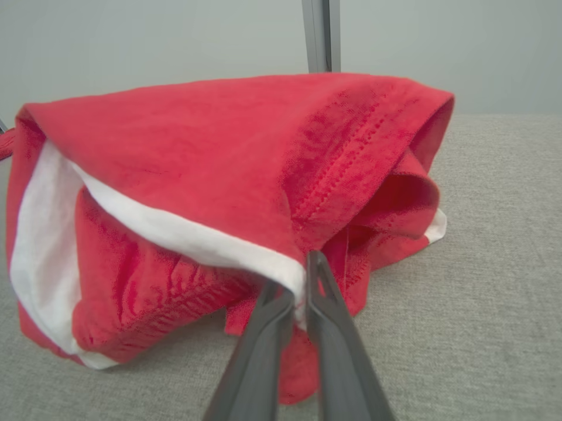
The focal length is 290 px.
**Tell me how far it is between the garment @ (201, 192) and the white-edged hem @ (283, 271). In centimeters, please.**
3.9 cm

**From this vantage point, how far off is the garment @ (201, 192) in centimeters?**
9.8 cm

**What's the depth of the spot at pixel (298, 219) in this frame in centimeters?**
9.8 cm

